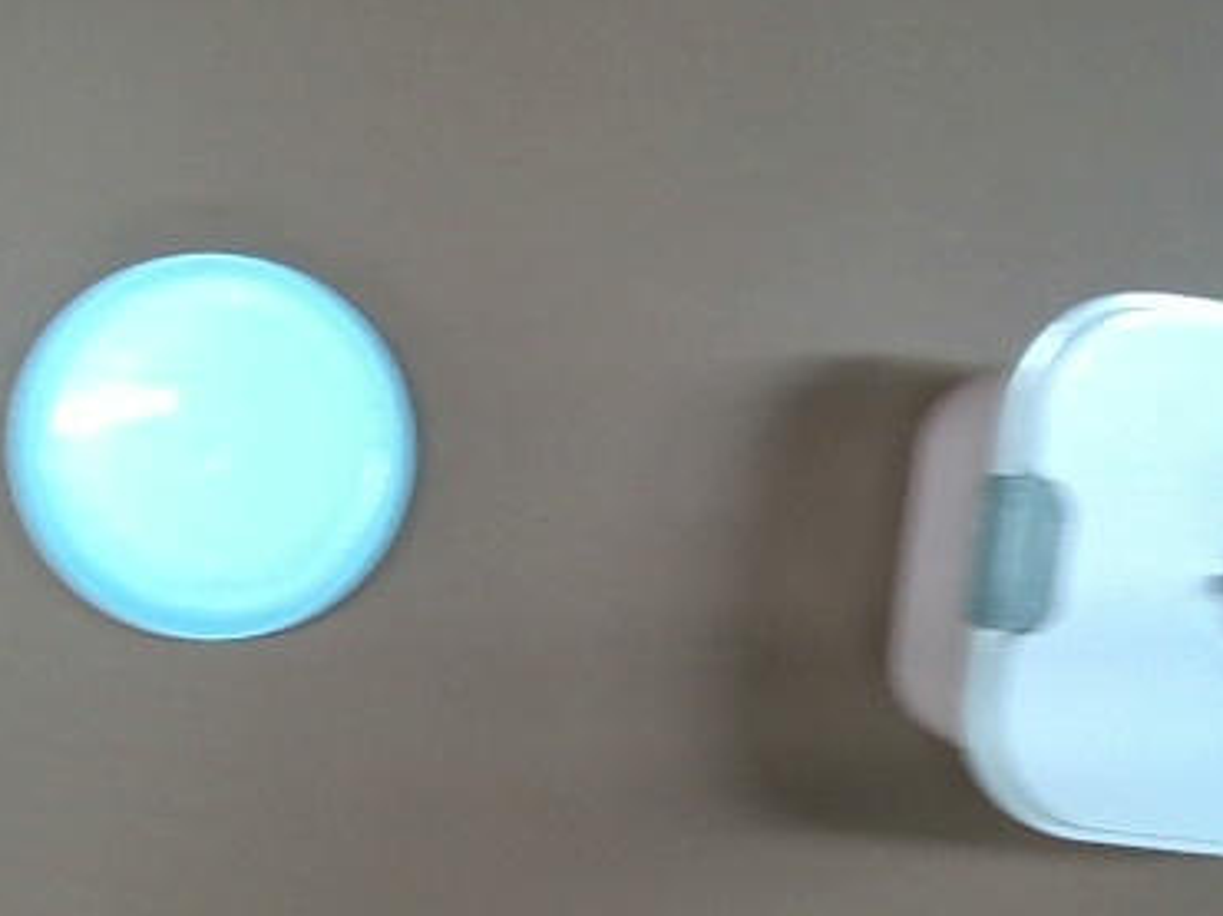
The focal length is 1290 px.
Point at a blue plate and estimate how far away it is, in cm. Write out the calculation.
Location: (209, 415)
Edge pixels: (8, 448), (414, 448)
Size in pixels = 414 − 8 = 406 px
True size ≈ 19.4 cm
Distance from the camera = focal length × true size / size in pixels = 1290 × 19.4 / 406 = 61.6 cm
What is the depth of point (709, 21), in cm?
66.3
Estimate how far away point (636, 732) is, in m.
0.676
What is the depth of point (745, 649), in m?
0.683
